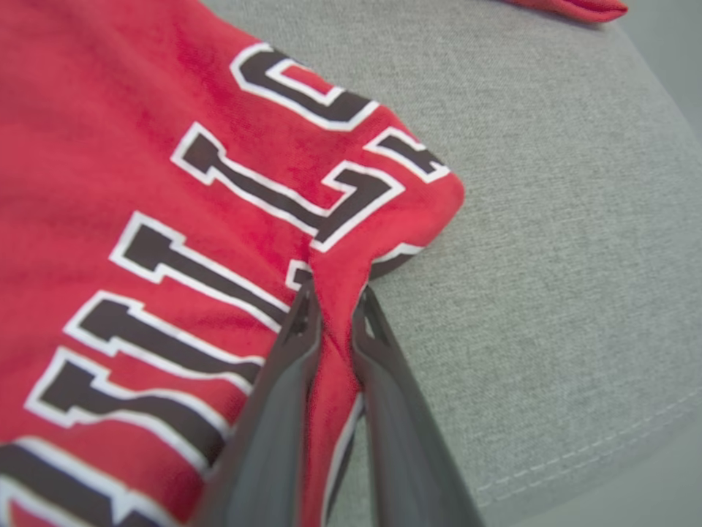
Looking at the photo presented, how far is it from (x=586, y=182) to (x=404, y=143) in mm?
94

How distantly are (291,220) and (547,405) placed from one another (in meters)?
0.103

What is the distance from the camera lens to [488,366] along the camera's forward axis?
0.122 metres

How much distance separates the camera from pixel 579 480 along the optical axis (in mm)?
120

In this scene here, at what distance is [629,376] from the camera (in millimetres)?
136

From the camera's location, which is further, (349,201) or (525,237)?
(525,237)

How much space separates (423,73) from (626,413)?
14.7 centimetres

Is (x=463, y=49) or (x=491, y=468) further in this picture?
(x=463, y=49)

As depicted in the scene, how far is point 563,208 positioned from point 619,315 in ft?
0.147

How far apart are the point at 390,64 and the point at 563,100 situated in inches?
3.19

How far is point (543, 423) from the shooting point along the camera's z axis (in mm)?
122

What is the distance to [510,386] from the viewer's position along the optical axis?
12.2cm

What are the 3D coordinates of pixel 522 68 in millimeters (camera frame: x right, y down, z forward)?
(76, -86, 164)

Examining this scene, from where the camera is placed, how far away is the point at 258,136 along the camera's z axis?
4.15 inches

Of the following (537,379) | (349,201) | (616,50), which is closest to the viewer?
(349,201)

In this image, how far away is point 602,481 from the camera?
4.83 inches

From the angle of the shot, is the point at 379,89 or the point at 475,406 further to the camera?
the point at 379,89

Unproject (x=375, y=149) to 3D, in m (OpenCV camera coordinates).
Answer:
(0.007, -0.033, 0.107)

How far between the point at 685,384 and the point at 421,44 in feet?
0.553

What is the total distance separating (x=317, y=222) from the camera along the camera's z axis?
0.342 ft

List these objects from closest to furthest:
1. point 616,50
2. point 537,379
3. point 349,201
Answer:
point 349,201, point 537,379, point 616,50

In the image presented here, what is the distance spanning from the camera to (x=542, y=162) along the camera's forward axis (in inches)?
5.97

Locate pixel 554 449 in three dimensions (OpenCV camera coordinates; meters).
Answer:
(0.066, 0.060, 0.121)
